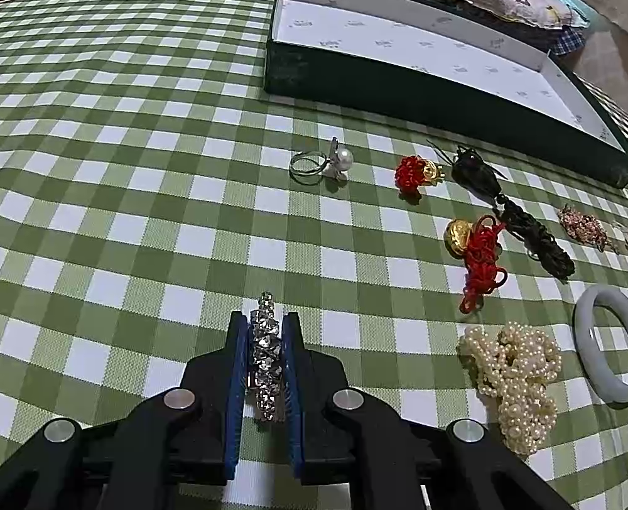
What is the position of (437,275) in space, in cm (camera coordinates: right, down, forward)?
(5.4, 0.9, 16.3)

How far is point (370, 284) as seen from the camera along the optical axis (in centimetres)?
15.3

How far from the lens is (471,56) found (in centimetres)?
34.2

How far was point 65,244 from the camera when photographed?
130mm

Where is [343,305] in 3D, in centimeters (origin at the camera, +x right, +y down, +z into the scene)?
(1.1, 1.9, 14.4)

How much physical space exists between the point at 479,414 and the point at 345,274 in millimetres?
78

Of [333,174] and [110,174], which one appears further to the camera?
[333,174]

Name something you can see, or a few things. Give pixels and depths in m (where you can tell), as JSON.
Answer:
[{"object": "sparkling crystal bracelet", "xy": [267, 358]}, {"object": "open dark green box", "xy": [429, 44], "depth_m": 0.330}, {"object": "pearl strand", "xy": [517, 377]}, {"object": "pearl ring", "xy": [325, 164]}]

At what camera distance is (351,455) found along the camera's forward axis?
66mm

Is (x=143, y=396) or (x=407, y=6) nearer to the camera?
(x=143, y=396)

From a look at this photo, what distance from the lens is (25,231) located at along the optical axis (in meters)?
0.128

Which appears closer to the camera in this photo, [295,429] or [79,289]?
[295,429]

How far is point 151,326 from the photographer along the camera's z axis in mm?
122

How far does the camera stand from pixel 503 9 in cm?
73.0

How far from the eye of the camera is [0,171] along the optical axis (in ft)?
0.462

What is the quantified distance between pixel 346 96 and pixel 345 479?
8.10 inches

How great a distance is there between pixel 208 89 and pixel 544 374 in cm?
22.6

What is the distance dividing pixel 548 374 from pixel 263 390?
4.65 inches
